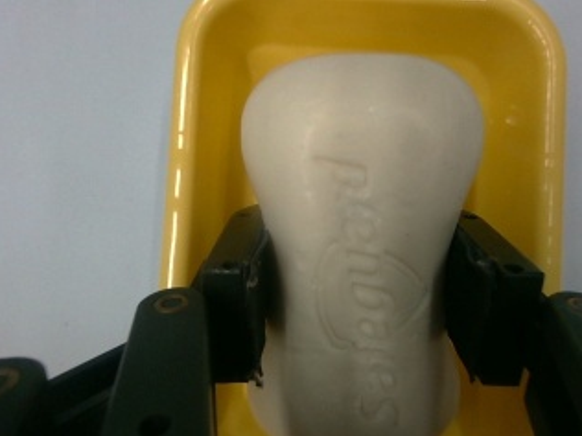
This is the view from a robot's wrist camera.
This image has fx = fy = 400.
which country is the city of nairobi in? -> nairobi is in kenya.
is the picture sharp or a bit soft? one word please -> soft
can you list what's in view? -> a bar of soap, a yellow tray, black gripper fingers and a pale surface
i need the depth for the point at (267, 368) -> Roughly 80 millimetres
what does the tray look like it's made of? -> shiny plastic, by the look of it
